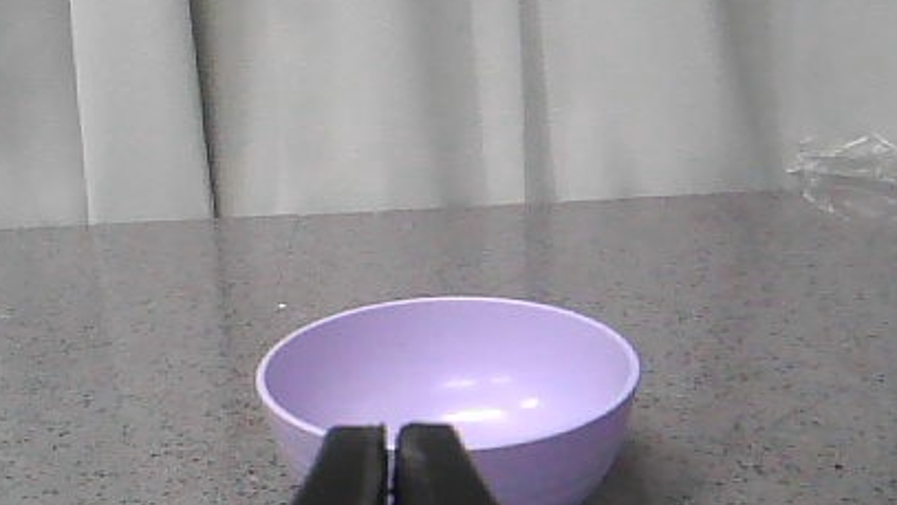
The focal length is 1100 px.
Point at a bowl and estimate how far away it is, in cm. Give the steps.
Position in the image: (534, 382)
Edges: (274, 347), (621, 443)
Apparent span = sqrt((621 - 274)^2 + (443 - 347)^2) = 360 px
Actual span: about 13.2 cm
Depth = focal length * actual span / apparent span = 1100 * 13.2 / 360 = 40.3 cm
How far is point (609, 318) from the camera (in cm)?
58.1
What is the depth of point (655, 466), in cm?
42.4
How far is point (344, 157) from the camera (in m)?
0.824
